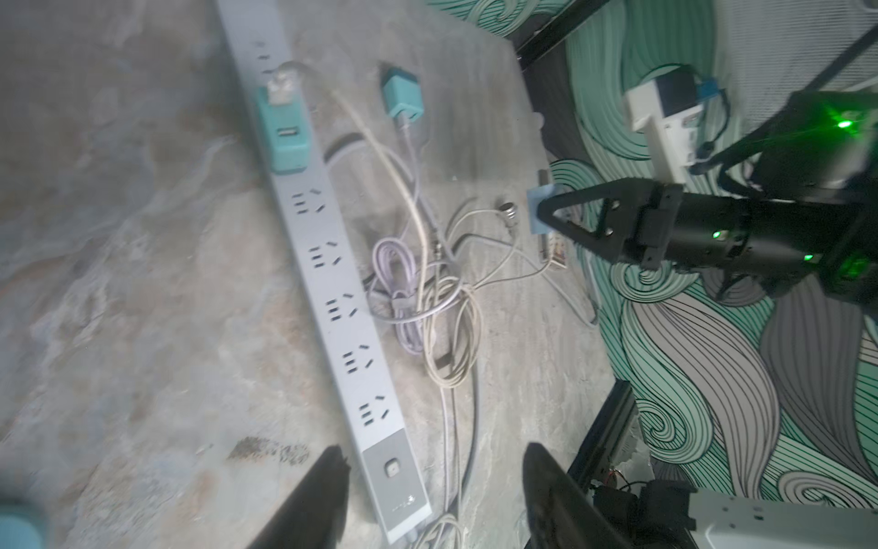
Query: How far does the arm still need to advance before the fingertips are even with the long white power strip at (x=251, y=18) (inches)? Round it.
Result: 11in.
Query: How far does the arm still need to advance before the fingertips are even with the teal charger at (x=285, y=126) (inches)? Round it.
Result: 6in.
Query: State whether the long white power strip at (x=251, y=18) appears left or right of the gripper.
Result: Left.
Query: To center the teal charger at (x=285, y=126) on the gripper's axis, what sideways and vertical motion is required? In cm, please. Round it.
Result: 10cm left, 8cm up.
